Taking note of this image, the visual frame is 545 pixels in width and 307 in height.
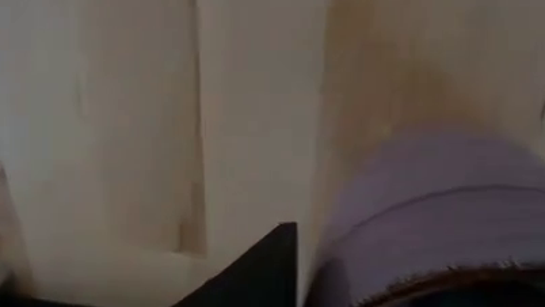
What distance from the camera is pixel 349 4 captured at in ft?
0.509

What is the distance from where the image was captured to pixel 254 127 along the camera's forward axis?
0.598 ft

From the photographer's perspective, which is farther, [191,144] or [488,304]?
[191,144]

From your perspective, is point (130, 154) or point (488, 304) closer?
point (488, 304)

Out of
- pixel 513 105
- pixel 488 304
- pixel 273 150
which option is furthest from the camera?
pixel 273 150

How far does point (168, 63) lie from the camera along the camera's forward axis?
0.580 feet

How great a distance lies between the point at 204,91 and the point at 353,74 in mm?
59

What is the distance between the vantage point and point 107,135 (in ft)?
0.641

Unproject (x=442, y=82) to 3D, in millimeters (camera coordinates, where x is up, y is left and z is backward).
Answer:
(27, -64, -160)

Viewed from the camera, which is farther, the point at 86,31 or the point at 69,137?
the point at 69,137

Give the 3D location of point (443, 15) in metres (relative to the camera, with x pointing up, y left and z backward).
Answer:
(0.049, -0.061, -0.151)

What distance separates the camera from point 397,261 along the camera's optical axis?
0.076 metres

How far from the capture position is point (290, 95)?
17.4cm

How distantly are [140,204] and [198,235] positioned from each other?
0.030 metres

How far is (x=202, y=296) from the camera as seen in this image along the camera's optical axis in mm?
68

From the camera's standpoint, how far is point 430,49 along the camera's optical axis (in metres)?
0.156

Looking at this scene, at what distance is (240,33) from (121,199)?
9.6cm

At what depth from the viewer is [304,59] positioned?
0.167 metres

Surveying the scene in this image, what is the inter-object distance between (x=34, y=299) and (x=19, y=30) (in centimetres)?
14.2

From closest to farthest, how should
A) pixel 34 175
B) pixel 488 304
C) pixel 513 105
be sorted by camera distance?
pixel 488 304
pixel 513 105
pixel 34 175

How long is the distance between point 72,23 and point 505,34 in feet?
0.527

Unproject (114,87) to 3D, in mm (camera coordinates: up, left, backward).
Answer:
(26, 63, -185)
